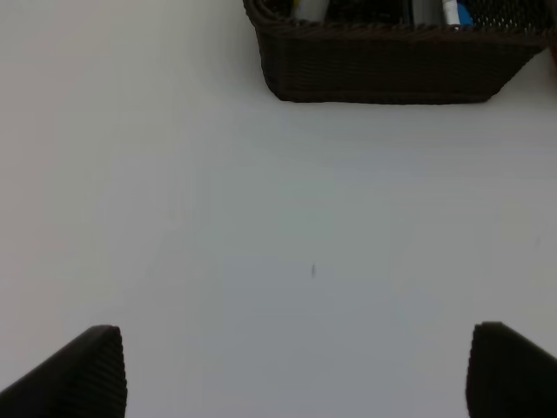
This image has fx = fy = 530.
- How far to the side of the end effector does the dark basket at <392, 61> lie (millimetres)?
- Right: 96 mm
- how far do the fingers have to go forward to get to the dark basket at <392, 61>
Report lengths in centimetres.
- About 38.6 cm
